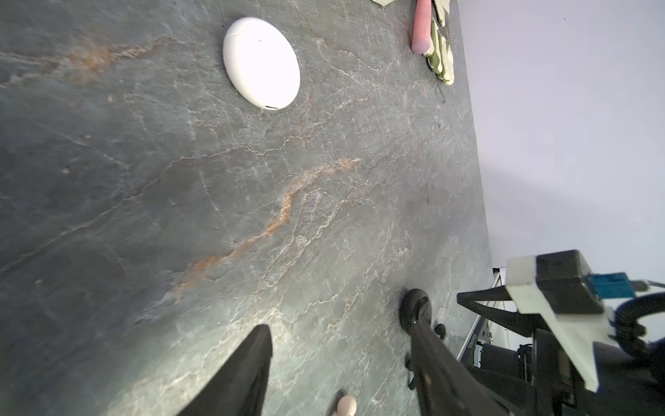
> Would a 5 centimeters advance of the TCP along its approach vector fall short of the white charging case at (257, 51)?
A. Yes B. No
A
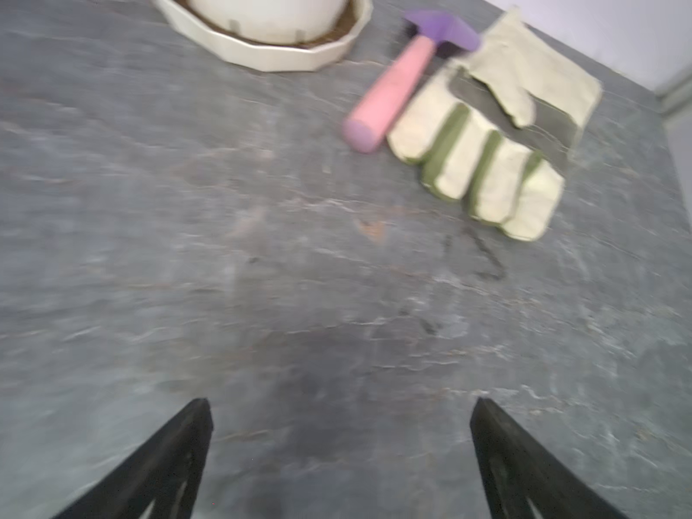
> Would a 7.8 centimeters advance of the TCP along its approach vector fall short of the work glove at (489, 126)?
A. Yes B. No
A
